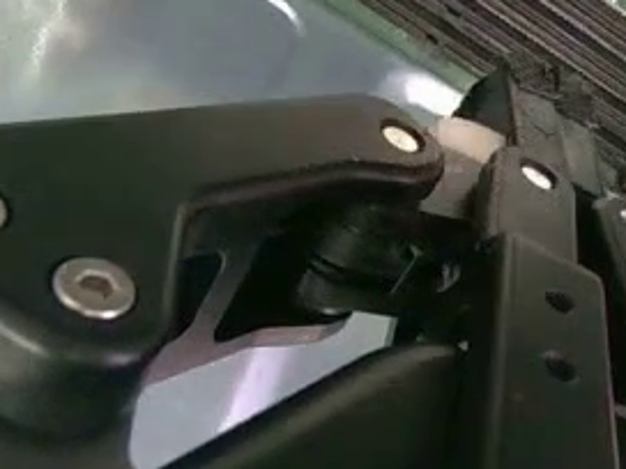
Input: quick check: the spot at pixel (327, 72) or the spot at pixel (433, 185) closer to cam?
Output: The spot at pixel (433, 185).
